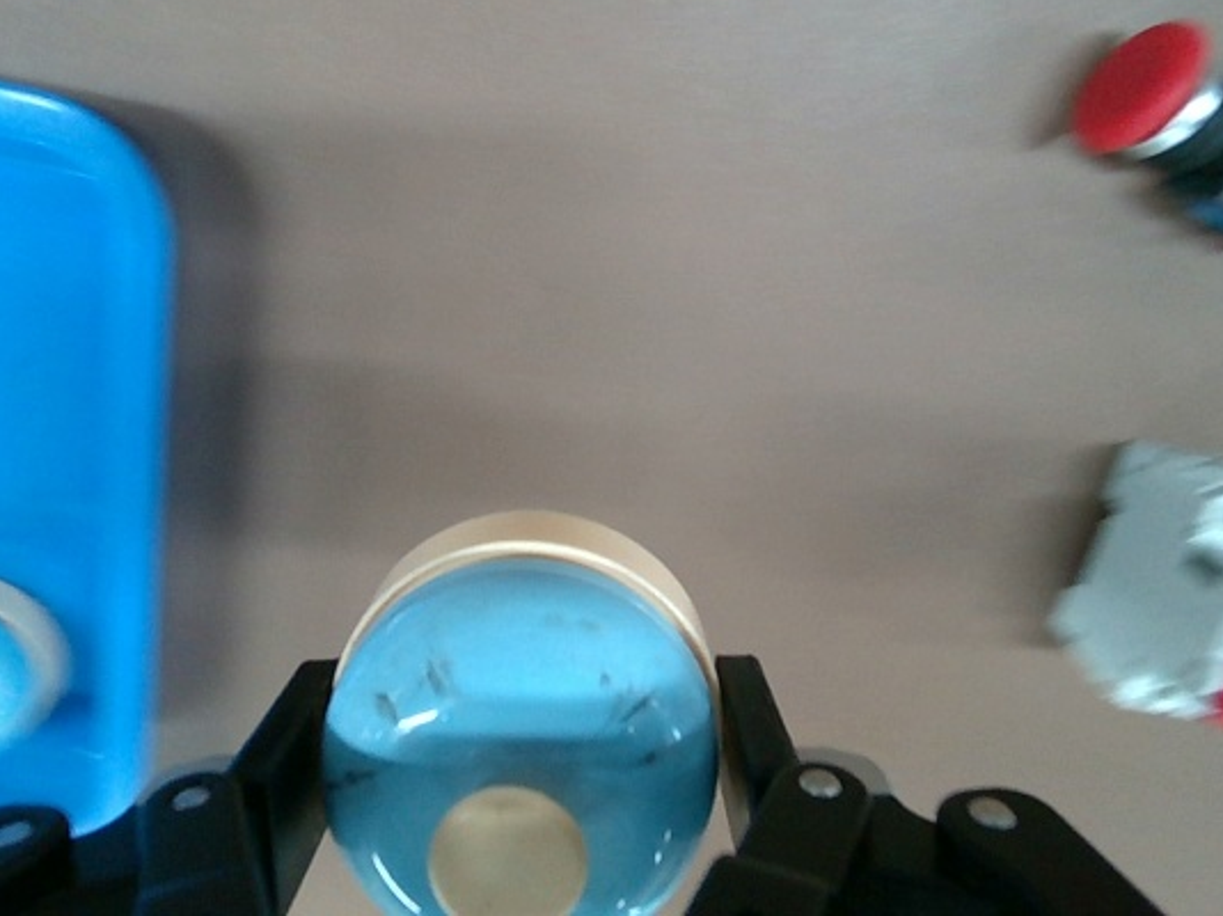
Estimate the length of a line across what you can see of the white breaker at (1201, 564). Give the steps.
Actual size ≈ 8.1 cm
Endpoints: (1174, 718), (1220, 461)
Size in the image = √((1220 − 1174)² + (718 − 461)²) = 261 px
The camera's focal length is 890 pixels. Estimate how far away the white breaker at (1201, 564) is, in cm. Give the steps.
Distance from the camera = focal length × actual size ÷ size in the image = 890 × 8.1 ÷ 261 = 27.6 cm
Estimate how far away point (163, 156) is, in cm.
26.4
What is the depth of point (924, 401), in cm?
29.3
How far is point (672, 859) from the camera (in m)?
0.118
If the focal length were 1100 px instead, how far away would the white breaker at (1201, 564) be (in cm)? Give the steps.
Distance from the camera = focal length × actual size ÷ size in the image = 1100 × 8.1 ÷ 261 = 34.1 cm
